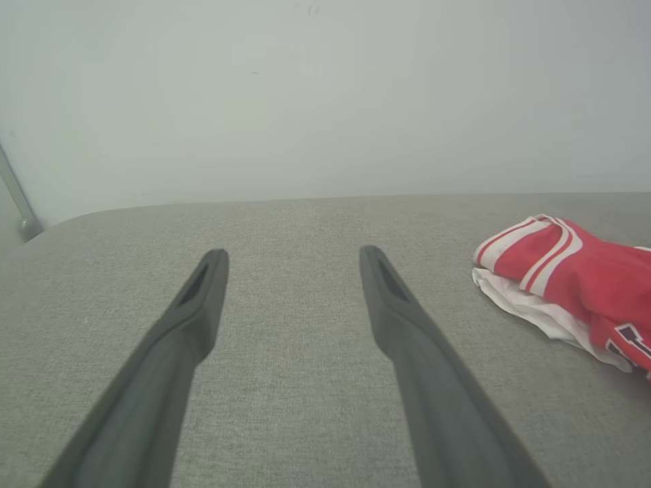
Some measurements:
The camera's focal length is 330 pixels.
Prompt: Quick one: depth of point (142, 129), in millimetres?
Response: 622

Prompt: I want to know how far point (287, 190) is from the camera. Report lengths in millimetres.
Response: 697

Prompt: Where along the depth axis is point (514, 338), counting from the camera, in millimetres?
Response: 252

